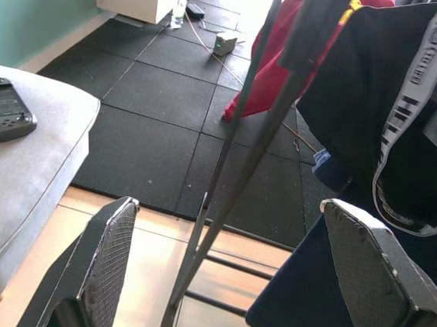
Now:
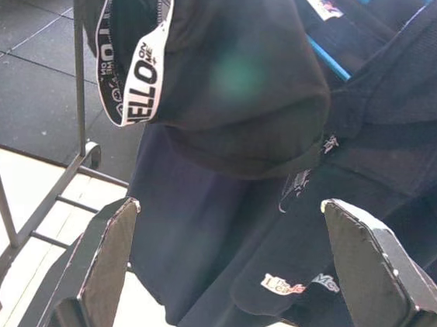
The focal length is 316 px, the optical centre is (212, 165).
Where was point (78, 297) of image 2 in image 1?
on the gripper
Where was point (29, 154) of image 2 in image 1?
[143, 204]
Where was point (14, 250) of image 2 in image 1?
[173, 311]
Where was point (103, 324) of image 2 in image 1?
on the gripper
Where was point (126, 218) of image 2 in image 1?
on the gripper
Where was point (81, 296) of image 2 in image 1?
on the gripper
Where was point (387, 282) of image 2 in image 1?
on the gripper
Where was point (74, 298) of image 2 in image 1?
on the gripper
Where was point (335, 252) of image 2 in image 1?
on the gripper
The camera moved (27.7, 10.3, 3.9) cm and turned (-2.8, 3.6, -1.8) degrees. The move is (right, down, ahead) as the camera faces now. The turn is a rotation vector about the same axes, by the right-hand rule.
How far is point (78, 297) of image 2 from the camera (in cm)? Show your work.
In image 1: it moves with the camera, so can't triangulate
Estimated depth ≈ 6.6 cm
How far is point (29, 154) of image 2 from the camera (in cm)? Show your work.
In image 1: (143, 204)
Lens distortion: small
Corrected for the turn = (143, 204) rotated by (2.8, -3.6, 1.8) degrees = (121, 186)
Shift in x = 121 - 29 = 92 px
Pixels from centre = 121 - 212 = -91 px
Depth = (focal length * move right - pixels from centre * move ahead) / shift = (316 * 27.7 - (-91) * 3.9) / 92 = (8753.2 - (-354.9)) / 92 = 9108.1 / 92 = 99.0 cm
